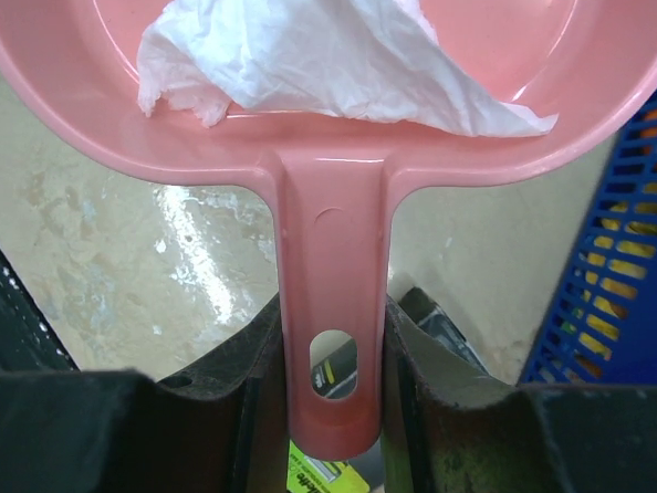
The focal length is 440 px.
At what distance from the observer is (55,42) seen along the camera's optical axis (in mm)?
100

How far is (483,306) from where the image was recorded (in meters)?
0.39

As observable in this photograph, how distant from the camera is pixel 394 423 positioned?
111 millimetres

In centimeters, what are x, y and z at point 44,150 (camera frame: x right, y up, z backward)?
(-21.1, 7.1, -32.6)

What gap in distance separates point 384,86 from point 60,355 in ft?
1.19

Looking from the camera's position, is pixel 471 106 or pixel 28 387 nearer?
pixel 28 387

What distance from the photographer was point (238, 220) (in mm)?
351

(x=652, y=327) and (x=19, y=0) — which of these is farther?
(x=652, y=327)

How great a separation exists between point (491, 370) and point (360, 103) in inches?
14.35

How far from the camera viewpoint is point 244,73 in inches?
3.82

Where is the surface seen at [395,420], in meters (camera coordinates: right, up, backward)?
(0.017, -0.044, -0.108)

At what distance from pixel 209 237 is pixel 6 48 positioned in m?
0.27

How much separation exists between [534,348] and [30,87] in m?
0.42

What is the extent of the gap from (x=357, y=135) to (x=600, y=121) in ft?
0.18

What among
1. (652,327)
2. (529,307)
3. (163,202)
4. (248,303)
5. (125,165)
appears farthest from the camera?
(529,307)

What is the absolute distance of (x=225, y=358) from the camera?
0.09 metres

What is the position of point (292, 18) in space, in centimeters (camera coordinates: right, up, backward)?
(-0.8, 4.8, -9.1)

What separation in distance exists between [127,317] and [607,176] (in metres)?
0.42

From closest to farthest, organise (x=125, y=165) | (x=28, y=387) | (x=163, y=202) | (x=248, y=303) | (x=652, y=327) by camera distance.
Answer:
(x=28, y=387) < (x=125, y=165) < (x=652, y=327) < (x=163, y=202) < (x=248, y=303)

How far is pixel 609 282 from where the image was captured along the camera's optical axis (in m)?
0.33

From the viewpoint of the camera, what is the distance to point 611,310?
12.48 inches

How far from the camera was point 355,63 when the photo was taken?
3.82 inches

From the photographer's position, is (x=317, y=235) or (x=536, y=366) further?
(x=536, y=366)
